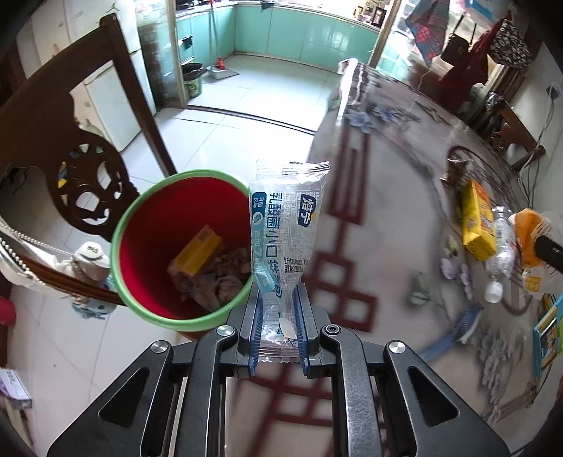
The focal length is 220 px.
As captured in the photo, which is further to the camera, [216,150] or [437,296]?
[216,150]

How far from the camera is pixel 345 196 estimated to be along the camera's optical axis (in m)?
0.240

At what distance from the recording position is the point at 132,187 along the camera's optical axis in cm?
37.5

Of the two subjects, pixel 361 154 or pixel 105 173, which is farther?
pixel 105 173

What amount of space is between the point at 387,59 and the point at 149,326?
175.8 cm

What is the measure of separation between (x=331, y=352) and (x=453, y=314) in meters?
0.242

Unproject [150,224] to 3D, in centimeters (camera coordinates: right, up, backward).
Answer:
(-22.7, 1.2, -33.6)

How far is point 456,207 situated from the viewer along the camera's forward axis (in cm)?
26.7

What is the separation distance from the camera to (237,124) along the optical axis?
1.348 meters

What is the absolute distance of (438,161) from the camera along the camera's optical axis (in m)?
0.312

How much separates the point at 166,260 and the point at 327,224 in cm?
33.4

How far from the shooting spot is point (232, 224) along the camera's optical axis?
0.437m

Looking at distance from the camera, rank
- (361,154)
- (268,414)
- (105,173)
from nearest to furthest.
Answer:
1. (268,414)
2. (361,154)
3. (105,173)

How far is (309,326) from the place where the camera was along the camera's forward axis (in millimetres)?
82

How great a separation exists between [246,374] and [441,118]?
0.697 metres

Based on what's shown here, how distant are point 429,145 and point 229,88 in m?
1.802

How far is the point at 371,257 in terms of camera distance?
0.692ft

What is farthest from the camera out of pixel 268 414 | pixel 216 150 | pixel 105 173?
pixel 216 150

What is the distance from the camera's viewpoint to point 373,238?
22.1cm

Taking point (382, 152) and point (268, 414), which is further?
point (382, 152)

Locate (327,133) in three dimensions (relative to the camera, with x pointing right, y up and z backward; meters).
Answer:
(0.076, 0.148, -0.299)

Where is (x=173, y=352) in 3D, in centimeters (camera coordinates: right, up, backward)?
(-4.0, -4.7, -6.7)

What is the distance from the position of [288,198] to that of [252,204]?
0.063ft
